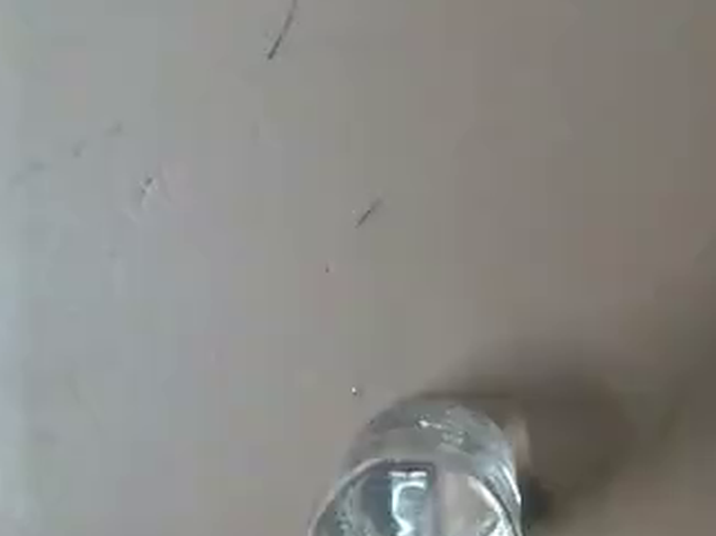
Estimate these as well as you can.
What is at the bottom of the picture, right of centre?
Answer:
It's a clear, rounded object that looks like glass or plastic, perhaps a drinking glass.
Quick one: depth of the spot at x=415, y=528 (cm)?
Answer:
19.5 centimetres
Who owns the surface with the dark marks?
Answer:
Can't tell from the photo.
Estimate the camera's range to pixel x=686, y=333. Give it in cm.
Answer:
25.5 centimetres
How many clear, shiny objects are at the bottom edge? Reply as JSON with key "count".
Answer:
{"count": 1}
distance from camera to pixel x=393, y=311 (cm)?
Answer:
26.6 centimetres
